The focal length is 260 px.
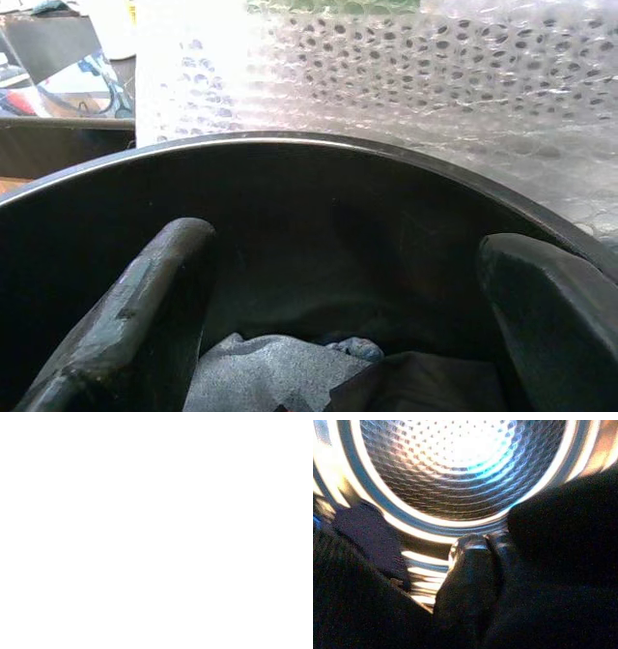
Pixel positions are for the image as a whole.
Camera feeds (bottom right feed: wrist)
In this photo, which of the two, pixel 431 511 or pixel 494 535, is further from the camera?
pixel 431 511

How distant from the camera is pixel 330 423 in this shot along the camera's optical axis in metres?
0.37

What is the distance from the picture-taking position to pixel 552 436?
0.40 m

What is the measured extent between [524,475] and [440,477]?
13.3cm

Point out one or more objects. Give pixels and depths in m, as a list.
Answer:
- lit drum [464, 444]: 0.400 m

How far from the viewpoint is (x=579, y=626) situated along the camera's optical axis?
2.22 inches

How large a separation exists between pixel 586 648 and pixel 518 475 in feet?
1.25

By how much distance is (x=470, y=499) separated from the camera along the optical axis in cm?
42.1

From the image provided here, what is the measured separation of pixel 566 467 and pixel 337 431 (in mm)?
350

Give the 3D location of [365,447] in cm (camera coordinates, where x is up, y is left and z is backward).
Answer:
(13.6, 15.7, -39.5)

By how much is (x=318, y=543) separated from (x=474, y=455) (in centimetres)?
37.1

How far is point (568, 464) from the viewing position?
1.317 ft

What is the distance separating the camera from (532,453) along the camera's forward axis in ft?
1.33

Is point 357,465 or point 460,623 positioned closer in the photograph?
point 460,623

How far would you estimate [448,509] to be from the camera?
425mm

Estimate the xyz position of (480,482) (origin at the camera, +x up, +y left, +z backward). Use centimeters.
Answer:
(8.3, -2.4, -41.6)

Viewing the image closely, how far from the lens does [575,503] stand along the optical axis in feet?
0.23
